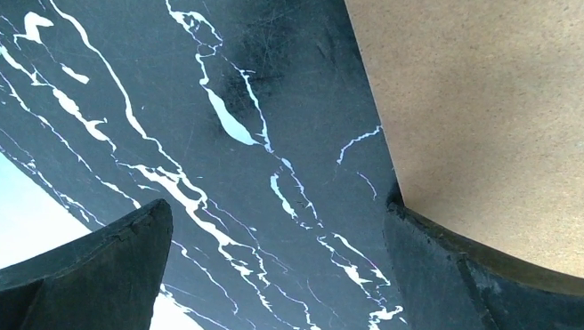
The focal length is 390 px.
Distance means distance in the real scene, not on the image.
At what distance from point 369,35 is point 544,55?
0.141ft

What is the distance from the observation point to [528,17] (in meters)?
0.090

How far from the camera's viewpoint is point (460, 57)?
0.329ft

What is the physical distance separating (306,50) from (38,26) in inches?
3.88

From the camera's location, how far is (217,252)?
0.700ft

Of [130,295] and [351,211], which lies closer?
[130,295]

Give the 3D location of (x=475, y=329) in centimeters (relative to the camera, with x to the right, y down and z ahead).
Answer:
(3.8, 3.4, 8.1)

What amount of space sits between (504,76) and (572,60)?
15mm

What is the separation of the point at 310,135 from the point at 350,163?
1.8 cm

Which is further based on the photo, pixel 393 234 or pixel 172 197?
pixel 172 197

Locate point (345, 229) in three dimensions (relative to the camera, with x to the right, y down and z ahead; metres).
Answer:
(0.023, 0.028, 0.167)

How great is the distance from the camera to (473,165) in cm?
12.2

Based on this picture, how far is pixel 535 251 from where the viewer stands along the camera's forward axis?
0.140 m

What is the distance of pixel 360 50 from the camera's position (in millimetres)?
108

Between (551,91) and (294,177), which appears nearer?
(551,91)

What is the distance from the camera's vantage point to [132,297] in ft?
0.353

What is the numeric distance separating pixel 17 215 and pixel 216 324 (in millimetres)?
159

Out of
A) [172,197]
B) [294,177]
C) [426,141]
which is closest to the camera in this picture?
[426,141]

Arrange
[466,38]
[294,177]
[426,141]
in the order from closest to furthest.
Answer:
[466,38], [426,141], [294,177]

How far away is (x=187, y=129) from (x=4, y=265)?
19.3cm

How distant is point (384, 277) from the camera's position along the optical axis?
0.185m

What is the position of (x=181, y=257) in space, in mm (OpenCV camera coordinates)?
(-67, 56, 231)

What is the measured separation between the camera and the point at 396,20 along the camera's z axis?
0.098m
